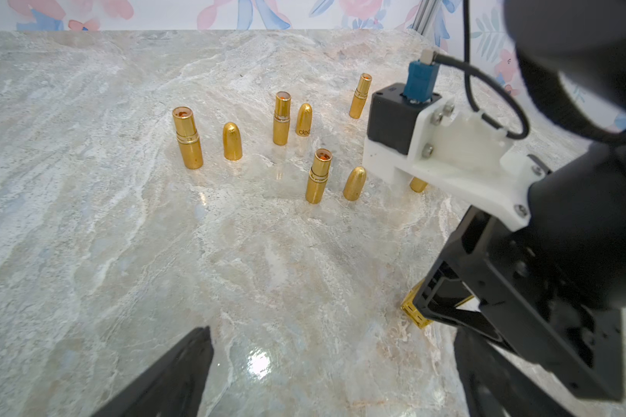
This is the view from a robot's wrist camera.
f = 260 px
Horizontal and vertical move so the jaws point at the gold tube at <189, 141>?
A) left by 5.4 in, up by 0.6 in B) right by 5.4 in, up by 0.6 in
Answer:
A)
